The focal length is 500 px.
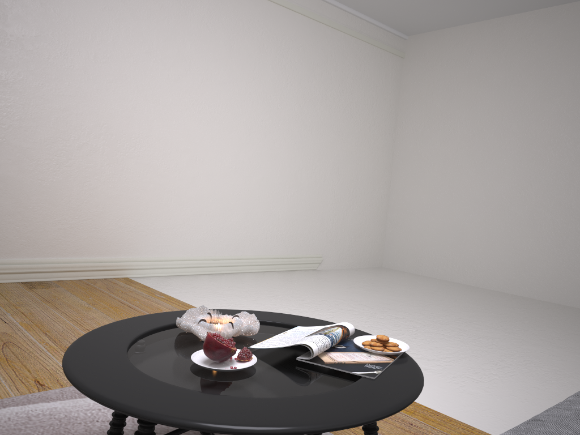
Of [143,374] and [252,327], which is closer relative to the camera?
[143,374]

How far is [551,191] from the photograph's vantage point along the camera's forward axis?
5.44 metres

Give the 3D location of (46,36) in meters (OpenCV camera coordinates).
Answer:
(-2.06, -1.42, 3.91)

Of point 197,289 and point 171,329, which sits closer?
point 171,329

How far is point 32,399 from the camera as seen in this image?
1918 millimetres

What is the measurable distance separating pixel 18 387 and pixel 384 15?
18.6ft

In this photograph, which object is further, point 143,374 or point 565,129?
point 565,129

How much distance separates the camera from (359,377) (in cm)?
128

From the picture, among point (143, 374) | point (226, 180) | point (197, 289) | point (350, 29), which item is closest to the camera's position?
point (143, 374)

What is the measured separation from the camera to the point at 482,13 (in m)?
5.89

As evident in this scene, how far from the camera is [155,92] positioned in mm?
4555

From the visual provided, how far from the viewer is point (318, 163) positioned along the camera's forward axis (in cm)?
603

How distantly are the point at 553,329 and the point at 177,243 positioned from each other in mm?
3412

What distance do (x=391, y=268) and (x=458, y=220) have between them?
4.00 ft

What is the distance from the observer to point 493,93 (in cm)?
597

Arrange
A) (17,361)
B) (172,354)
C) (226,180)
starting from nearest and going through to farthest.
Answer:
(172,354), (17,361), (226,180)

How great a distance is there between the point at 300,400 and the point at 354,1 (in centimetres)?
565

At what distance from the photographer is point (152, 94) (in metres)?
4.54

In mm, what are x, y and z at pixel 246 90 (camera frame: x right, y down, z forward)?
(-667, -1330, 5226)

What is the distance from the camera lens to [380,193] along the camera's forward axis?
689 centimetres

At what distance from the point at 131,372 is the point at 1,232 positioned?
3326 mm

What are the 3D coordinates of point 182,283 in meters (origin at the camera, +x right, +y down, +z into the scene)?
(-1.16, 0.59, 4.56)

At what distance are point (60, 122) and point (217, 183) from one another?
5.14 ft
